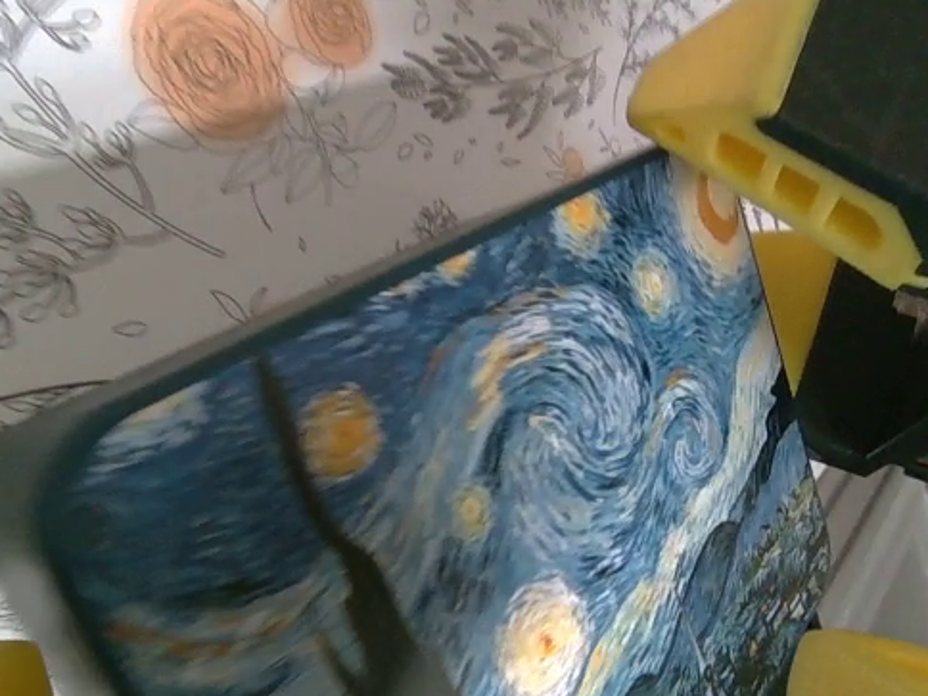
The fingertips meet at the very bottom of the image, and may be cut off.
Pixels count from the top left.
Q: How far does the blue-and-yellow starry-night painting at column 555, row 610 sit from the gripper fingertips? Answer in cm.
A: 4.2 centimetres
